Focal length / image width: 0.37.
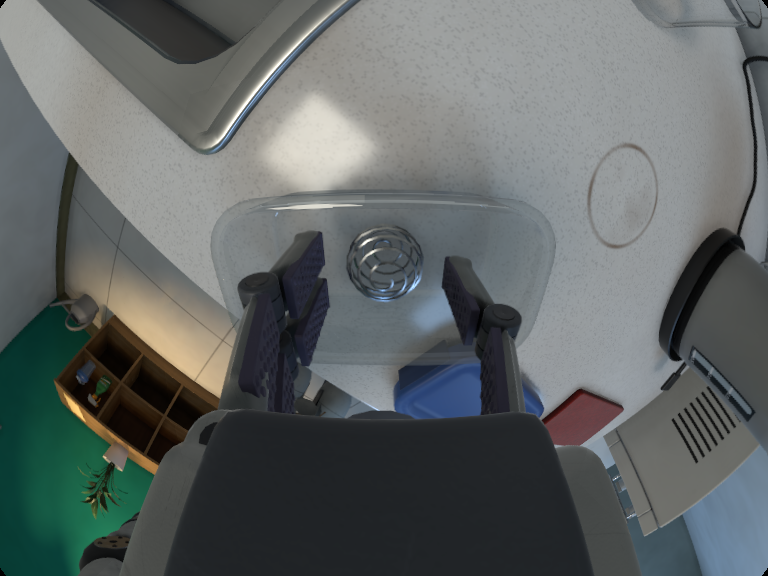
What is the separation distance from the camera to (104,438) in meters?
1.05

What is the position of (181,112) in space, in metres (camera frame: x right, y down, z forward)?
(-0.130, -0.113, 0.127)

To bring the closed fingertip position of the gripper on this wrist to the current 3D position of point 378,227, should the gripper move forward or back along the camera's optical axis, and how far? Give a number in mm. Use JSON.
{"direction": "forward", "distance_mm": 27}

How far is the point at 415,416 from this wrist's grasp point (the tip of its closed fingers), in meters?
0.15

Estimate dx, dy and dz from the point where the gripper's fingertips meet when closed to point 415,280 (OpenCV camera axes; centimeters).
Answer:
(1.6, -0.4, 1.6)

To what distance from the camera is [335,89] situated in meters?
0.13

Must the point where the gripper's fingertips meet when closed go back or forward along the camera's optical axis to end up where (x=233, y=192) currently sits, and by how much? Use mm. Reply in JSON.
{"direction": "forward", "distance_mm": 28}

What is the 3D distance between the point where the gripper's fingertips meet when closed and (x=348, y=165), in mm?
77

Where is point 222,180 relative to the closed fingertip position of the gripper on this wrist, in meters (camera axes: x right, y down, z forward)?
(-0.104, -0.069, 0.023)

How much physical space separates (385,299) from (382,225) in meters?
0.04

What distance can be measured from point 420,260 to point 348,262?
0.128 ft

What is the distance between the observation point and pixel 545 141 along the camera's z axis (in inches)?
5.58

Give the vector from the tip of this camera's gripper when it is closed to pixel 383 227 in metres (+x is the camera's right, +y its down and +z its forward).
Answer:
(0.000, -0.031, 0.013)

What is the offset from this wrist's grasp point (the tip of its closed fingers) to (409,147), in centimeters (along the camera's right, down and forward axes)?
(1.4, -7.9, 1.6)

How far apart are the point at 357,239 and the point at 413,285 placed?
3.8cm

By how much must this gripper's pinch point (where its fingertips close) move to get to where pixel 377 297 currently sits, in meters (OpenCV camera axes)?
(-0.004, 0.005, 0.017)

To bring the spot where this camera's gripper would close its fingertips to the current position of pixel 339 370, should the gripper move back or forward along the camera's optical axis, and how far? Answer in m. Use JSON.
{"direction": "forward", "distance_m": 0.105}

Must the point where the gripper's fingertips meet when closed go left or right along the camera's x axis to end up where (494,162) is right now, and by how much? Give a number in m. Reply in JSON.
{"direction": "right", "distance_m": 0.066}

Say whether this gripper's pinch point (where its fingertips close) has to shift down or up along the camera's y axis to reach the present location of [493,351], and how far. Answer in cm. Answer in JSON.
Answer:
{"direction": "down", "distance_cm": 2.0}

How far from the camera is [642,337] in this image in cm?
22.7
